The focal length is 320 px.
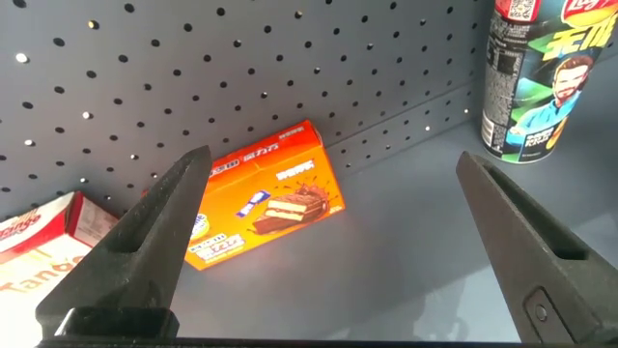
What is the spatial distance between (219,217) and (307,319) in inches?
4.94

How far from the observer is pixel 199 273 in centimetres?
34.9

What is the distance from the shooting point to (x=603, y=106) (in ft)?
1.124

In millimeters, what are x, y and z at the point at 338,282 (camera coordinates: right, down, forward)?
(27, 101, 301)

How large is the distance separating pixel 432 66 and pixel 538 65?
8.8 centimetres

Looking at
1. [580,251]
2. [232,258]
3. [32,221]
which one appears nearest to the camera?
[580,251]

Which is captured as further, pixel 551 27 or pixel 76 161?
pixel 76 161

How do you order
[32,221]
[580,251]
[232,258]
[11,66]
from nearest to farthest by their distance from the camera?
[580,251] < [11,66] < [32,221] < [232,258]

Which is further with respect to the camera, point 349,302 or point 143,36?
point 349,302

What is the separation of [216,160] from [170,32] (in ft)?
0.399

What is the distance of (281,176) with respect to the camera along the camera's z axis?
289mm

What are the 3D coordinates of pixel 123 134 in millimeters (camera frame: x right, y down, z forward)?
(-157, -35, 262)

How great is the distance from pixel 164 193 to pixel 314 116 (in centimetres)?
22.6

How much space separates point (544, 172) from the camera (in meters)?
0.313

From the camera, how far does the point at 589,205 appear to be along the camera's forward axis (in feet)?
0.927

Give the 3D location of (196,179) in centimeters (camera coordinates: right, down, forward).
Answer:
(-4.0, 0.1, 11.1)

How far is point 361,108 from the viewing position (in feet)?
1.034

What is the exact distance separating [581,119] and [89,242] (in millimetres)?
496

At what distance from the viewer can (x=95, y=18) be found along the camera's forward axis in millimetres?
203

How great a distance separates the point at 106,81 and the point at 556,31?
1.063 feet

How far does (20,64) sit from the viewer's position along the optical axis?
0.679 ft

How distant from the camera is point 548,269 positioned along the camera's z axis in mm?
75
